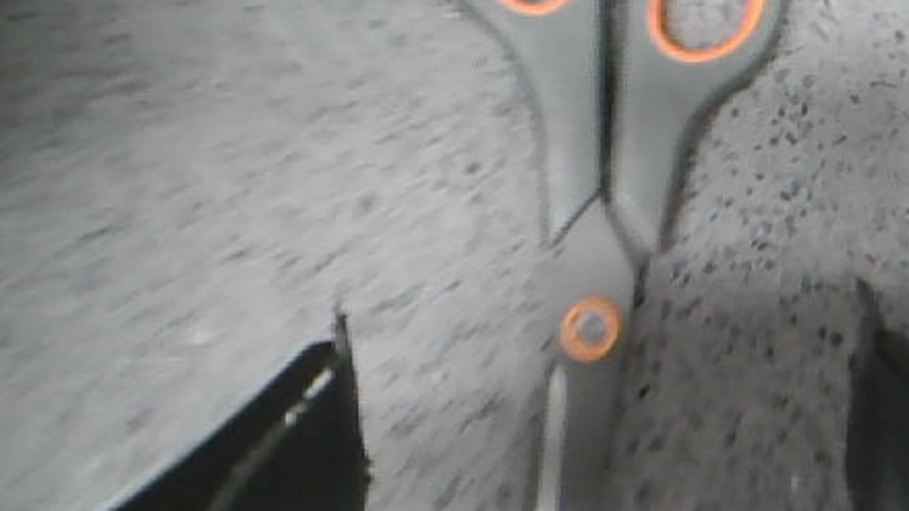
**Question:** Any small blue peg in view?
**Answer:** No

**Question:** How far does the hand have to reach forward to get level with the scissors at pixel (605, 32)?
**Answer:** ~10.0 cm

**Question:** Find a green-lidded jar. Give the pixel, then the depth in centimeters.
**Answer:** I don't see any green-lidded jar in this image.

